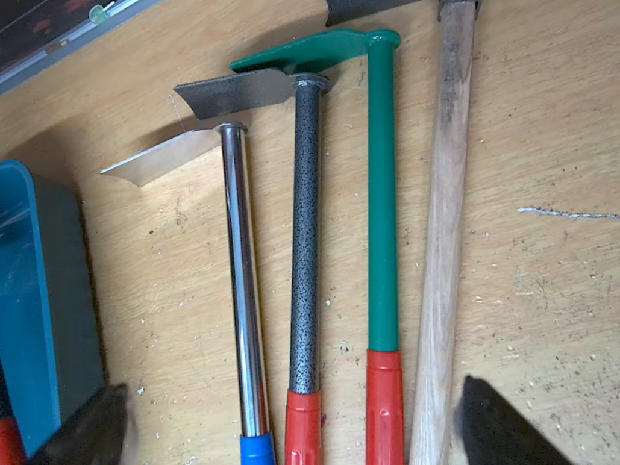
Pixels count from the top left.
Depth estimate for the grey speckled blade at x=260, y=88, please. Tell me briefly.
Looks like 0.352m.
how far left or right do the fingers have to go to be in line with the grey speckled blade at x=260, y=88
Tell me briefly.
Around 0.021m left.
Whether the red grip at x=385, y=371 is to the gripper's right. Return a boolean.
True
Forward distance along the tool axis, fingertips to the red grip at x=385, y=371? Tell me briefly.
Roughly 0.130m.
